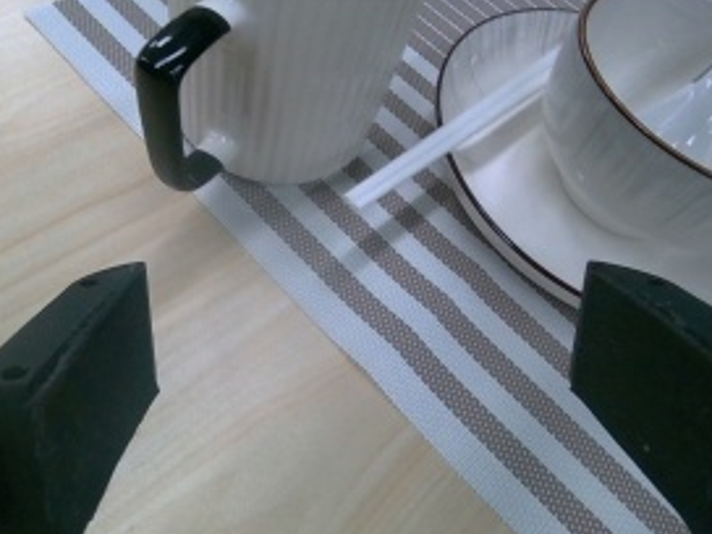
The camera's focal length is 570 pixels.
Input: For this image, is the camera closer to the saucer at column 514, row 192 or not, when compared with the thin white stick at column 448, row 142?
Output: No.
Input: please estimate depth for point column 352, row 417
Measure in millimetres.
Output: Its depth is about 196 millimetres.
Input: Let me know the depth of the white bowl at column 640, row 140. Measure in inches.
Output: Looks like 7.6 inches.
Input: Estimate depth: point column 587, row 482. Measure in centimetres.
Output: It's roughly 20.7 centimetres from the lens.
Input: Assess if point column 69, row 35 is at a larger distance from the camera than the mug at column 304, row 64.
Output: Yes.
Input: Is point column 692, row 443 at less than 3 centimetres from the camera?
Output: No.
